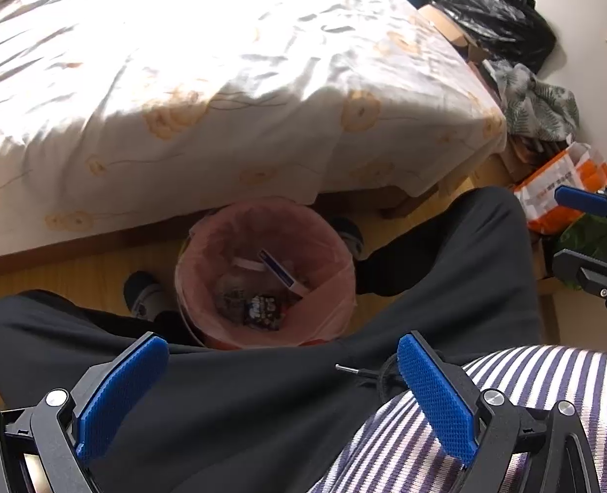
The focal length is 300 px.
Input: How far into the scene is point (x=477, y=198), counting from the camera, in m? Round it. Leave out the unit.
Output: 0.44
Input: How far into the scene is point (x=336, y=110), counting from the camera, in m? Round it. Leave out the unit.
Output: 0.38
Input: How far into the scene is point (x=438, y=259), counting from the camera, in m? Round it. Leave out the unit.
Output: 0.42
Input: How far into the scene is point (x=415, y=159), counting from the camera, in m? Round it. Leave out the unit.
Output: 0.54
